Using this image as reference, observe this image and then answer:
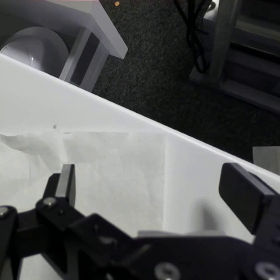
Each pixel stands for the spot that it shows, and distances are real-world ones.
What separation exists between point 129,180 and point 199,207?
0.051 meters

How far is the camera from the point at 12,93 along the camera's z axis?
232 mm

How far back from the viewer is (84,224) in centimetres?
9.3

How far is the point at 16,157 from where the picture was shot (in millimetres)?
224

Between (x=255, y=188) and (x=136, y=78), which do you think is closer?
(x=255, y=188)

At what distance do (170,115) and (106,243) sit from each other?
1.037m

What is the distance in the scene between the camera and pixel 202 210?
192mm

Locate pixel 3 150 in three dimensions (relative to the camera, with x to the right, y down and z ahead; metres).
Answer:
(-0.125, 0.010, 0.228)

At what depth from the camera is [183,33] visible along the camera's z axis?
44.23 inches

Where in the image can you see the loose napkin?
(116, 175)

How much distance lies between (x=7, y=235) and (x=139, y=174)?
0.123 m

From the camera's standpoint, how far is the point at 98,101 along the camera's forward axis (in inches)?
8.44

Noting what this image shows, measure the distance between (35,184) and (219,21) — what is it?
503mm

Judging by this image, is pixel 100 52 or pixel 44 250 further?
pixel 100 52

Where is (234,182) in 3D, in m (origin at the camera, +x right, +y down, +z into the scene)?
(0.050, 0.023, 0.154)

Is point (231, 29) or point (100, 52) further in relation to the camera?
point (231, 29)

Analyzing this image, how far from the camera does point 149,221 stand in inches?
7.79

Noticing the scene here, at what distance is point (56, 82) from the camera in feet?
0.734
